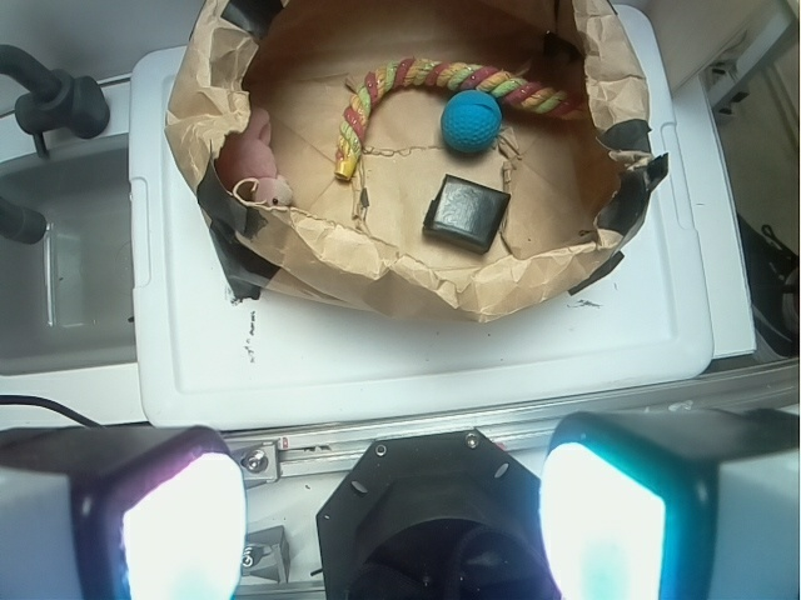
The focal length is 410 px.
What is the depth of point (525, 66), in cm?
29.3
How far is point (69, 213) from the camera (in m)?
0.309
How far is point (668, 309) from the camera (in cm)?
28.6
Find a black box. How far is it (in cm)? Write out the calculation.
Position in the image: (468, 214)
Edge pixels: (432, 202), (498, 225)
Size in pixels = √((498 − 432)² + (225 − 202)²) = 70 px
Real size ≈ 4.7 cm
Depth = focal length × real size ÷ size in pixels = 410 × 4.7 ÷ 70 = 27.5 cm
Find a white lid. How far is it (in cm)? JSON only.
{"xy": [414, 349], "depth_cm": 28.9}
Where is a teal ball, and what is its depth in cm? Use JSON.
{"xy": [471, 121], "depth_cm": 26.9}
